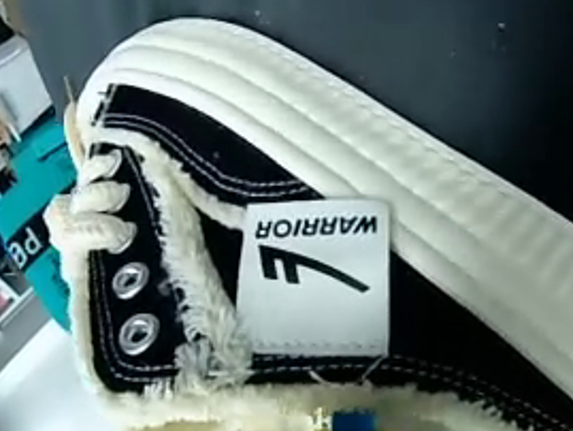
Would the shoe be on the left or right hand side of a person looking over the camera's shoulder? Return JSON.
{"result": "right"}

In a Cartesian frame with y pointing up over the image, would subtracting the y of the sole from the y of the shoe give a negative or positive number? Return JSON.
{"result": "negative"}

